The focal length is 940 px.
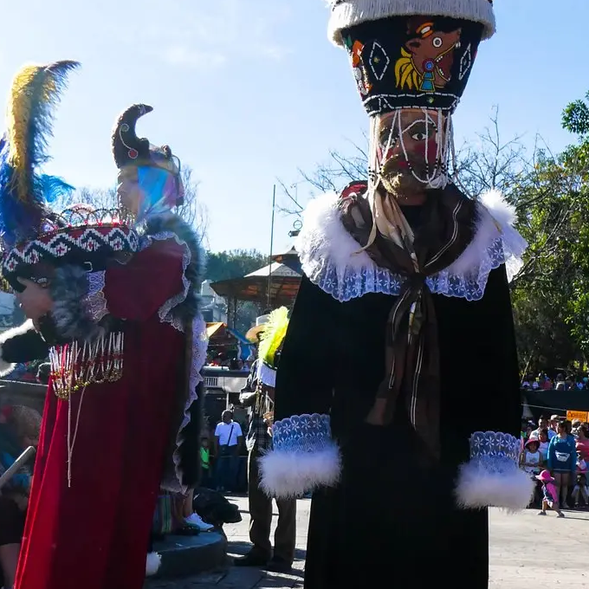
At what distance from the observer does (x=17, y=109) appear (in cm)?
400

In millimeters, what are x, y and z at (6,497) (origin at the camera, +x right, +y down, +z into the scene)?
(-1616, 1146, 5328)

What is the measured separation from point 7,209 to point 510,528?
9725 mm

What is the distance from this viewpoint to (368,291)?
111 inches

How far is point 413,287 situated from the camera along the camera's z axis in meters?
2.83

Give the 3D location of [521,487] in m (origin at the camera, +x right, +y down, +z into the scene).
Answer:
(0.65, 0.55, 2.63)

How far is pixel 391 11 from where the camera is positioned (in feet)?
10.0

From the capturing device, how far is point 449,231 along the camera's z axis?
2909mm

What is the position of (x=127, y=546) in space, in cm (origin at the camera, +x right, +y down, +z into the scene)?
(-69, 104, 385)

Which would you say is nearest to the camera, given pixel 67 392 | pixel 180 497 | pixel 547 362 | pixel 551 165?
pixel 67 392

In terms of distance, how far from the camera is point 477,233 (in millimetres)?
2907

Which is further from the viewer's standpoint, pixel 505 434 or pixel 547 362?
pixel 547 362

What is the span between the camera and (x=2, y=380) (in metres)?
6.13

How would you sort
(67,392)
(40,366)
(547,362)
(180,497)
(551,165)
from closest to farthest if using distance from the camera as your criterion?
1. (67,392)
2. (40,366)
3. (180,497)
4. (551,165)
5. (547,362)

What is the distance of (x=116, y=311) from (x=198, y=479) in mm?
894

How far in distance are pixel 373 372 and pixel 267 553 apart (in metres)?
4.97

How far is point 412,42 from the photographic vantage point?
3043 millimetres

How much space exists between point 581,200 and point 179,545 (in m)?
25.4

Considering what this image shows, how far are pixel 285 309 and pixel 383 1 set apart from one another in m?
4.46

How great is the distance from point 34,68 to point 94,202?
594mm

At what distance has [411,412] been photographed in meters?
2.71

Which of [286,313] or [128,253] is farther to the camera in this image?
[286,313]

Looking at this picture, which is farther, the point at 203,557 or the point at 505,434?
the point at 203,557
